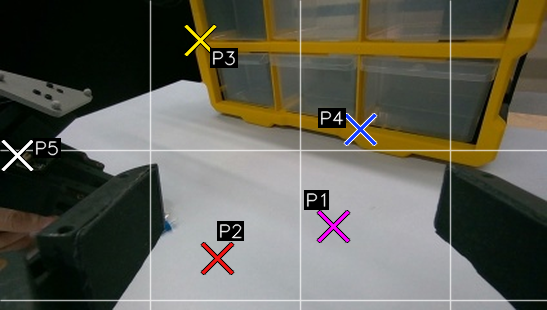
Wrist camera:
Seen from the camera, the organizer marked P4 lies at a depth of 32.7 centimetres.
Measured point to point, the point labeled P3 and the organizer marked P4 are 27.4 centimetres apart.
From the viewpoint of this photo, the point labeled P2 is 22.0 centimetres away.
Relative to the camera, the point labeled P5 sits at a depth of 20.2 centimetres.
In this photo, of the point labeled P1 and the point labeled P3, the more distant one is the point labeled P3.
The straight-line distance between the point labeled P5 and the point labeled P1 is 24.5 centimetres.
